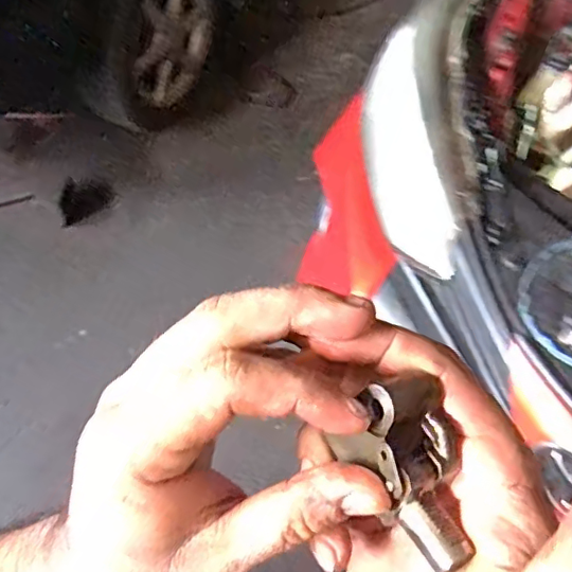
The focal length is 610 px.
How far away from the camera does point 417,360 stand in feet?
0.645

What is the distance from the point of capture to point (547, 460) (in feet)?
2.379

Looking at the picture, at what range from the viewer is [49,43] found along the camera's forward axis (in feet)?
6.441

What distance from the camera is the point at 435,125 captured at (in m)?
0.965

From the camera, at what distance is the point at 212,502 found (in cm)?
18.9

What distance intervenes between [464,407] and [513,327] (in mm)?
645

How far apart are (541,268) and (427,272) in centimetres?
16.4

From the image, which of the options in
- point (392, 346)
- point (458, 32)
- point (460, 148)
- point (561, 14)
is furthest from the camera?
point (561, 14)

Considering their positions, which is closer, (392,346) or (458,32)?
(392,346)

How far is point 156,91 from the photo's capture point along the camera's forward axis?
7.787ft

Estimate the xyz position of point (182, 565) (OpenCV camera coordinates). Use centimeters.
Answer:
(-3.3, 9.0, 18.5)

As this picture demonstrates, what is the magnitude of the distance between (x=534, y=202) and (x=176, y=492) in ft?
2.893

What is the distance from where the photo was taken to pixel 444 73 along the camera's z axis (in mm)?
1013

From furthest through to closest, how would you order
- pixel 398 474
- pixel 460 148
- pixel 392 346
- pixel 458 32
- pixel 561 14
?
pixel 561 14
pixel 458 32
pixel 460 148
pixel 392 346
pixel 398 474

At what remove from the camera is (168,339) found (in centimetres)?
19.7

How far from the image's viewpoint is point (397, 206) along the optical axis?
1.038m

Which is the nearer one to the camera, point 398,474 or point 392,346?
point 398,474

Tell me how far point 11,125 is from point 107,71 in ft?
1.227

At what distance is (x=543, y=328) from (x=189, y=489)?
69.9 cm

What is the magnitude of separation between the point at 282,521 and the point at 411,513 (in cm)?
4.1

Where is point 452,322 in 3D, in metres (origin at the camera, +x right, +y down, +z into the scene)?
(0.235, 0.056, 0.852)

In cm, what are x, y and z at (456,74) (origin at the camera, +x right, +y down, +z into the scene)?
(26.9, -32.5, 101.1)
